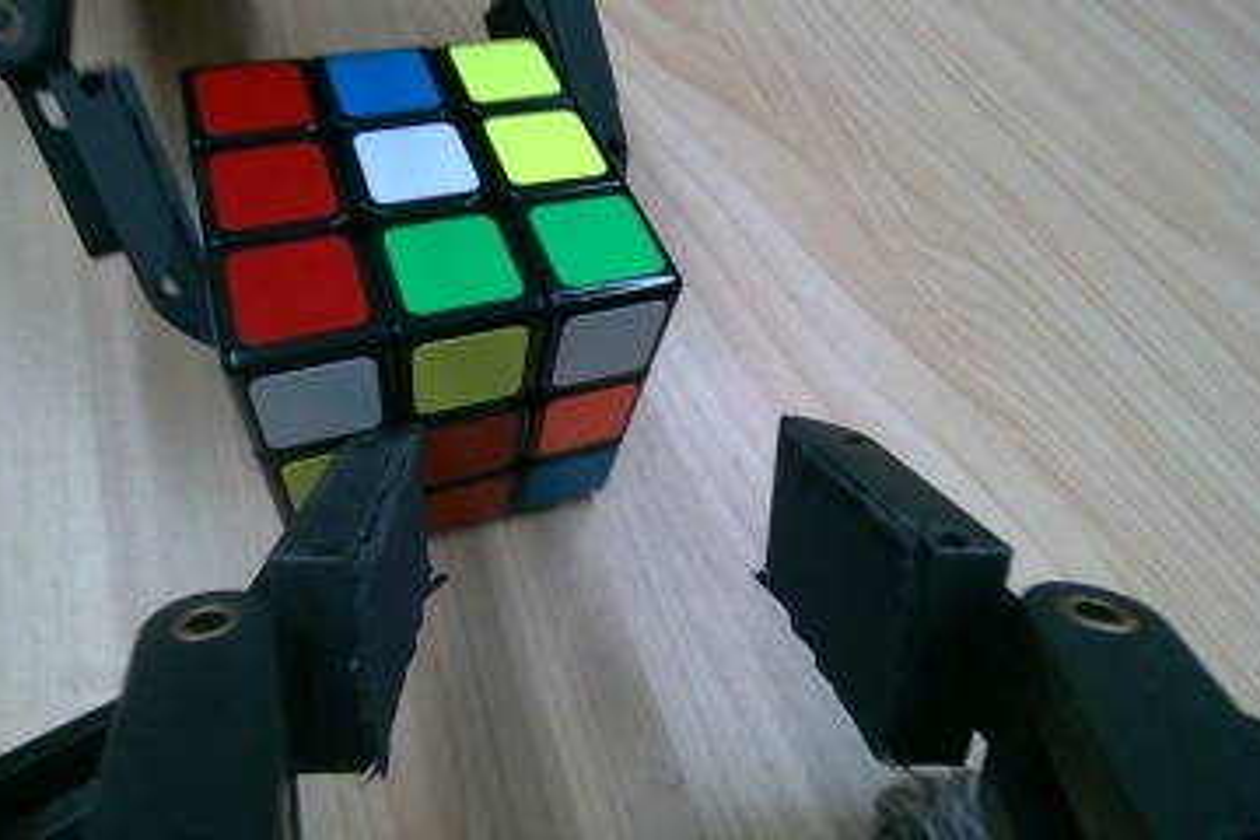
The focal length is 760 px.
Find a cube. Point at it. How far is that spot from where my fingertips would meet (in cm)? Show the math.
Where the fingertips would meet: at (594, 464), depth ≈ 11.2 cm
Cube: at (446, 278), depth ≈ 8.0 cm
Ahead = object depth - fingertip depth = 8.0 - 11.2 = -3.2 cm
Right of the fingertips ≈ -1.8 cm
Down from the fingertips ≈ -2.1 cm
Total distance = sqrt(ahead^2 + right^2 + down^2) = sqrt((-3.2)^2 + (-1.8)^2 + (-2.1)^2) = 4.2 cm
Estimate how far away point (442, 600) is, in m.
0.131
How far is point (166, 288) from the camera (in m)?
0.105
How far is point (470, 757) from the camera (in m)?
0.119
